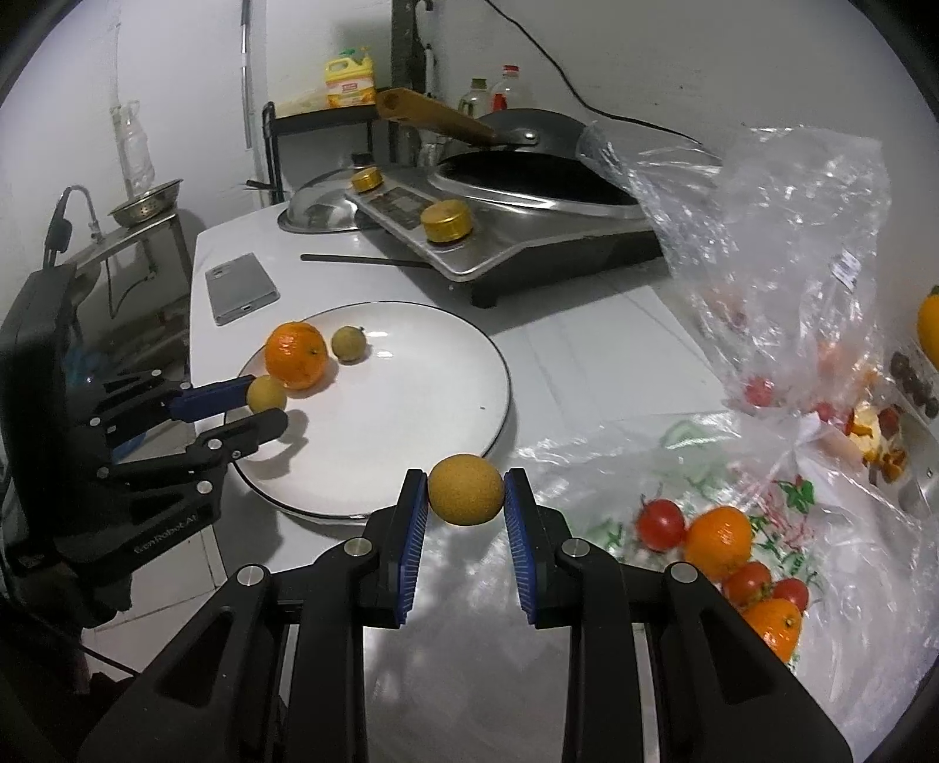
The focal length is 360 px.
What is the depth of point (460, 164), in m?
0.41
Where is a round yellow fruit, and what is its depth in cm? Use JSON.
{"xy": [465, 489], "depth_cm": 10.9}
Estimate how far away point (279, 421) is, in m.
0.18
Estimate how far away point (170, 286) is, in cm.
115.9
